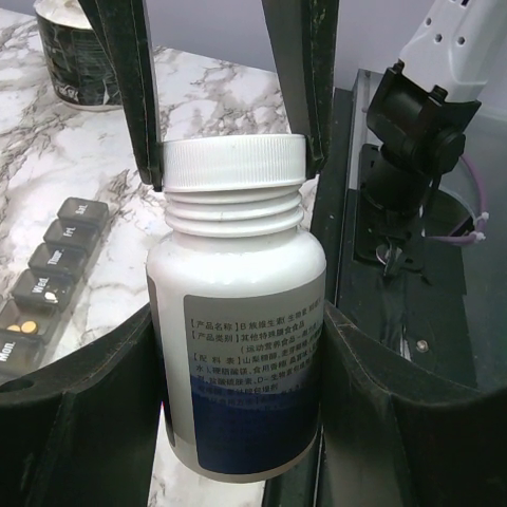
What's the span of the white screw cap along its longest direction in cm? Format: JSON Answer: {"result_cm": 3}
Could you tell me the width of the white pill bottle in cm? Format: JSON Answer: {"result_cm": 4}
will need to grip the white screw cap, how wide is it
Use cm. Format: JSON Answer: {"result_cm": 1}
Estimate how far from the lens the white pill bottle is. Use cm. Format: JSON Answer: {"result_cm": 10}
